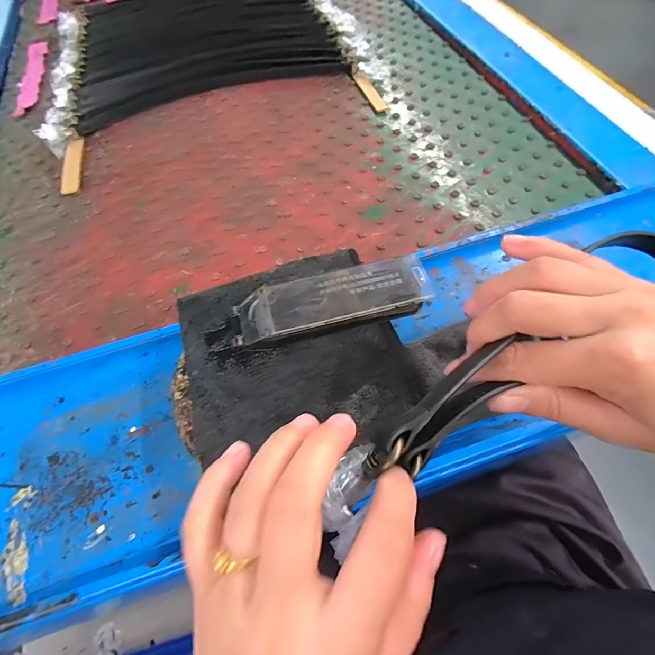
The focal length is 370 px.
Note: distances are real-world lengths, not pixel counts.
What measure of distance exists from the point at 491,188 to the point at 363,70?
32.3 centimetres

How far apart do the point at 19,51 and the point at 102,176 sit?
50.9cm

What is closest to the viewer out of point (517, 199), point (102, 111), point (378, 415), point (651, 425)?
point (651, 425)

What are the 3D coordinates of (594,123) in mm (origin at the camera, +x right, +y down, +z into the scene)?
(369, -282, 510)

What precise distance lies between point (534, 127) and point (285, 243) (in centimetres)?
39.9

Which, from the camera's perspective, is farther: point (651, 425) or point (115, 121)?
point (115, 121)

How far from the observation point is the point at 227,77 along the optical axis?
25.72 inches

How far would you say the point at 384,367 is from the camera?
260 mm

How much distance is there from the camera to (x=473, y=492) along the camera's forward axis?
47.1cm

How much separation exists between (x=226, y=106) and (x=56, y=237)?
33.0 centimetres

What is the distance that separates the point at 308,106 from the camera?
1.926 feet

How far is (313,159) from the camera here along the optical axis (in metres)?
0.52

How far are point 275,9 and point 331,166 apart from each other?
49.8 cm

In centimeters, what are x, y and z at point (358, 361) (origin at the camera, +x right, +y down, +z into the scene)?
(2.2, 2.4, 26.4)

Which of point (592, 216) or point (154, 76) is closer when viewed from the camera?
point (592, 216)

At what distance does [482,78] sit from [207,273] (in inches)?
21.58

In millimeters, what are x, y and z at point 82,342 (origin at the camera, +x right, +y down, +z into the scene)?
(-257, 15, 388)

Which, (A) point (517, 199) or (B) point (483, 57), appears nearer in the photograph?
(A) point (517, 199)

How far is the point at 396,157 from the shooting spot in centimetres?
51.3

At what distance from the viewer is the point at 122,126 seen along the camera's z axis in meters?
0.59

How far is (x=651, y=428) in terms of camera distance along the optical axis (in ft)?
0.48

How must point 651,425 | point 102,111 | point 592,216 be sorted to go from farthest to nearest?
point 102,111
point 592,216
point 651,425

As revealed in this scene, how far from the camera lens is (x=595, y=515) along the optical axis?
1.495ft
